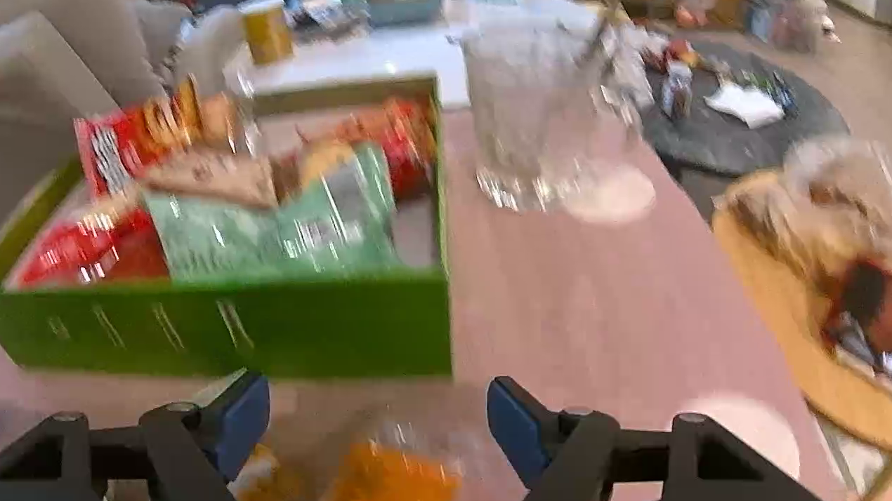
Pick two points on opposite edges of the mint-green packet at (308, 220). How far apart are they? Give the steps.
Real span ≈ 10.8 cm
Opposite edges: (164, 254), (393, 201)
Apparent span = √((393 - 164)² + (254 - 201)²) = 235 px
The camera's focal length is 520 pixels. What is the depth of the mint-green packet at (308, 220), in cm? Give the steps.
Distance from the camera = focal length · real span / apparent span = 520 · 10.8 / 235 = 23.9 cm
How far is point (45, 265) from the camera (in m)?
0.24
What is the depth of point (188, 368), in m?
0.25
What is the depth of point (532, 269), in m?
0.28
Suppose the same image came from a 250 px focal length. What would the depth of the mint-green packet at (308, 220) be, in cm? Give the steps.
Distance from the camera = focal length · real span / apparent span = 250 · 10.8 / 235 = 11.5 cm
